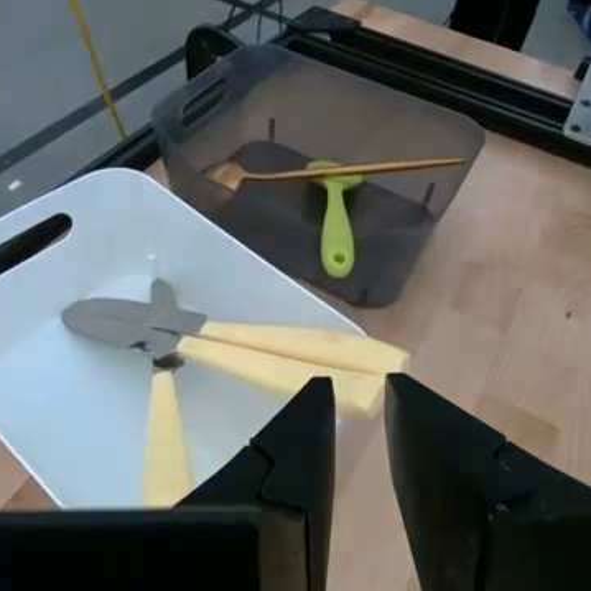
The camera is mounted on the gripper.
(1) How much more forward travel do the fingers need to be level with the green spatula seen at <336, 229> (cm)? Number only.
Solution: 20.3
